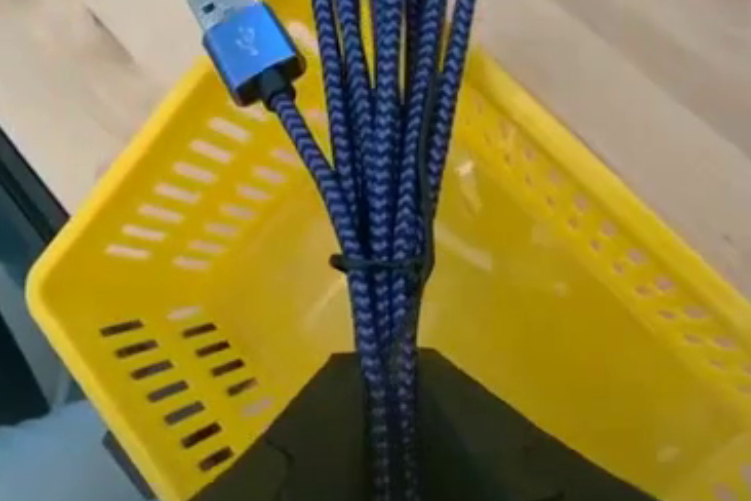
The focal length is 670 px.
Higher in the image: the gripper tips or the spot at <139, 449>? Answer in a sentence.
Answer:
The gripper tips are higher in the image.
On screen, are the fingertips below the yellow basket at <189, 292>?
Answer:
Yes.
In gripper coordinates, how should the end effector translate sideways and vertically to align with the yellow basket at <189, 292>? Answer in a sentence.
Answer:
Move 2.0 in to the left and 0.8 in down.
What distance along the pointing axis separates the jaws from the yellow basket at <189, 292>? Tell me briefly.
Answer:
About 3.3 in along the axis.
